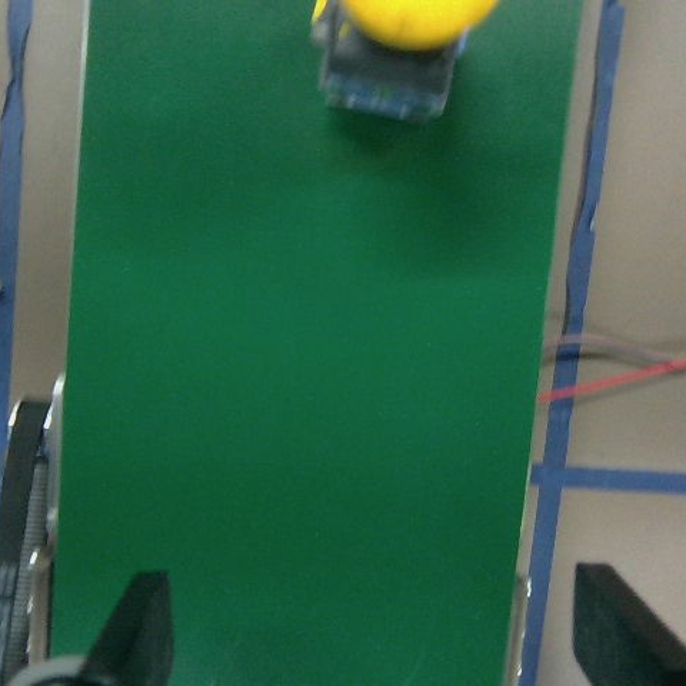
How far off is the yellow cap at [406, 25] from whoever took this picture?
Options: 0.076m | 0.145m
0.145m
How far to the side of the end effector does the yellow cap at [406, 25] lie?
0.007m to the right
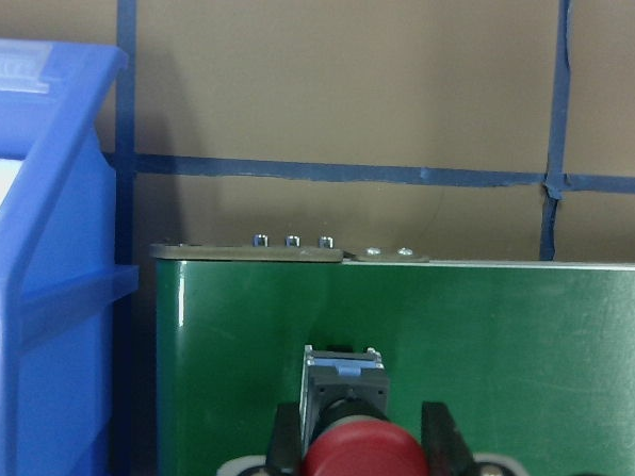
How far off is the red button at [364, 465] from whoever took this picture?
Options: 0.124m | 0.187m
0.124m
